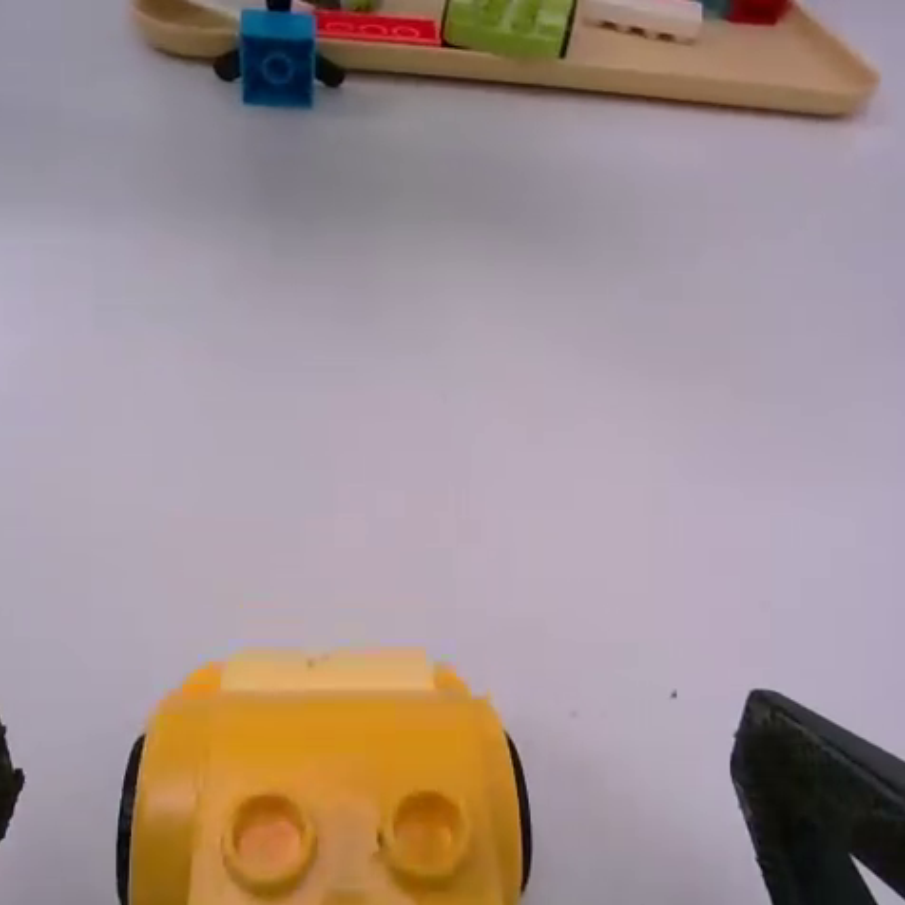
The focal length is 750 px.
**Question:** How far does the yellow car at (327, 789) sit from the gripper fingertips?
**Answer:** Something like 0.4 in.

